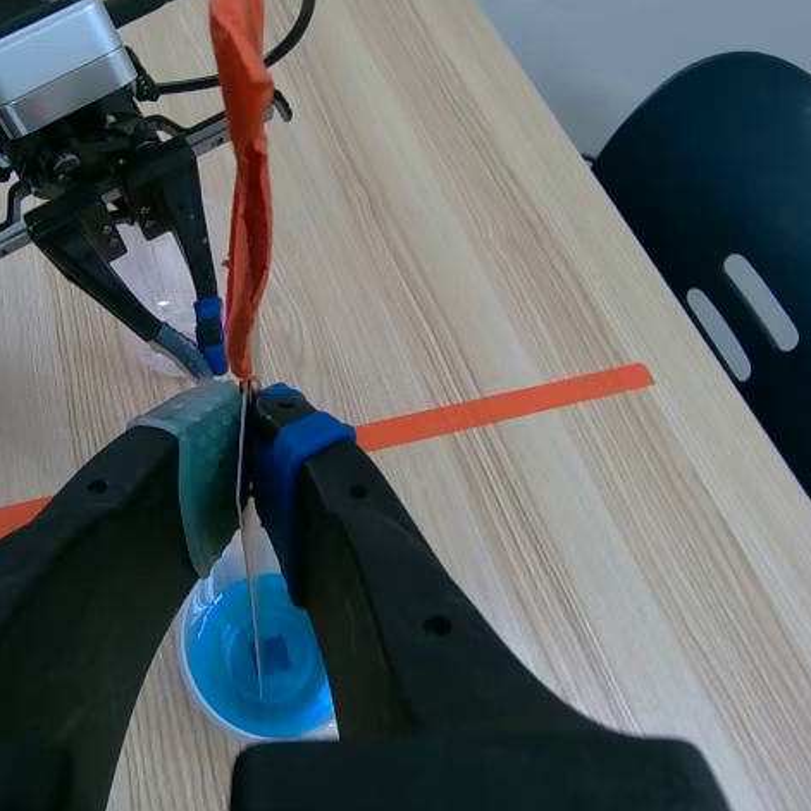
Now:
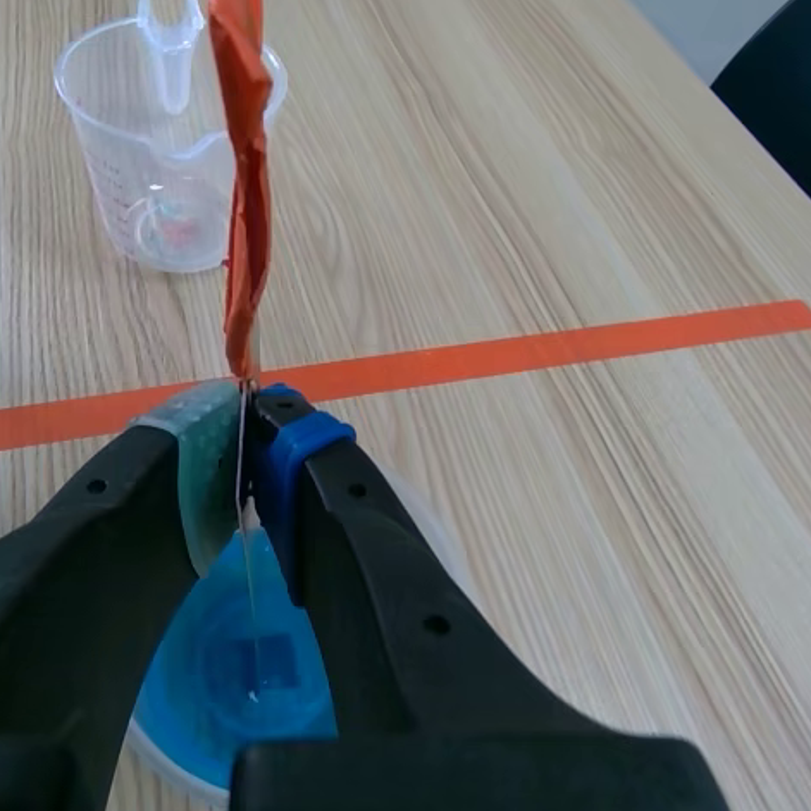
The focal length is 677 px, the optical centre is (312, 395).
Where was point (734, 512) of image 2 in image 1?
[577, 531]
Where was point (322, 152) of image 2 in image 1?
[287, 258]
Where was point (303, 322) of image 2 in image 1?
hidden
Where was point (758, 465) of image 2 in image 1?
[597, 496]
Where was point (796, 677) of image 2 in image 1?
[605, 640]
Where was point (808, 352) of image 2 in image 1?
[642, 405]
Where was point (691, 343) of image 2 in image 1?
[558, 404]
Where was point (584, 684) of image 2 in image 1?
hidden
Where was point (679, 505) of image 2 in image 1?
[540, 529]
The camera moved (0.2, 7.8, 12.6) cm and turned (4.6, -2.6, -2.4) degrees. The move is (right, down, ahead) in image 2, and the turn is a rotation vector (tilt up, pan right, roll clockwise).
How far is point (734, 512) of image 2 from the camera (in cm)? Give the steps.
In image 1: (577, 531)
Lens distortion: small
Corrected for the turn = (577, 531) rotated by (-4.6, 2.6, 2.4) degrees = (612, 604)
Disparity in x = 612 - 734 = -122 px
Pixels from centre = 612 - 312 = 300 px
Depth = (focal length * move right - pixels from centre * move ahead) / disparity = (677 * 0.2 - 300 * 12.6) / (-122) = (135.4 - 3780) / (-122) = -3644.6 / (-122) = 29.9 cm
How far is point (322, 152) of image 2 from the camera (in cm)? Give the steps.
In image 1: (287, 258)
Lens distortion: small
Corrected for the turn = (287, 258) rotated by (-4.6, 2.6, 2.4) degrees = (322, 314)
Disparity in y = 314 - 152 = 162 px
Pixels from centre = 314 - 395 = -81 px
Depth = (focal length * move down - pixels from centre * move ahead) / disparity = (677 * 7.8 - (-81) * 12.6) / 162 = (5280.6 - (-1020.6)) / 162 = 6301.2 / 162 = 38.9 cm
